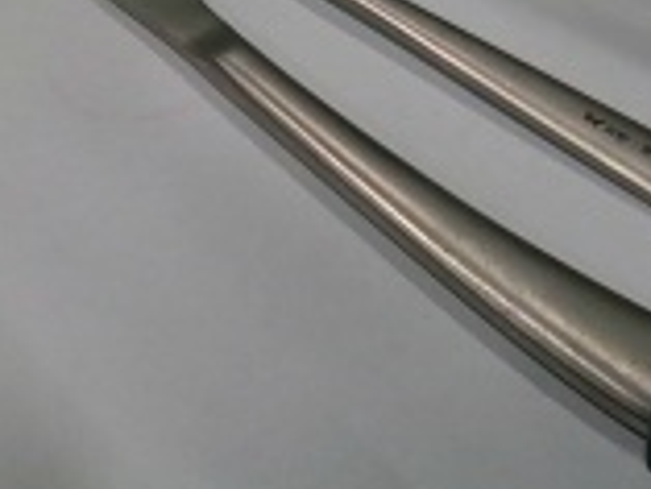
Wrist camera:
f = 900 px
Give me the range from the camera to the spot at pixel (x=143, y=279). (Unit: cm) 15.1 centimetres
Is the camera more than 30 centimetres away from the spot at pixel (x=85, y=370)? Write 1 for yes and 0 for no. 0
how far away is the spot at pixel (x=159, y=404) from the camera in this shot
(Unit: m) 0.138 metres
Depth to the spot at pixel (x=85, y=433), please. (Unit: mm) 135 millimetres
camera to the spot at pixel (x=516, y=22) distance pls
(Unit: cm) 19.0 centimetres
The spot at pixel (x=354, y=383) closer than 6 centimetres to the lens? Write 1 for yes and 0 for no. 0
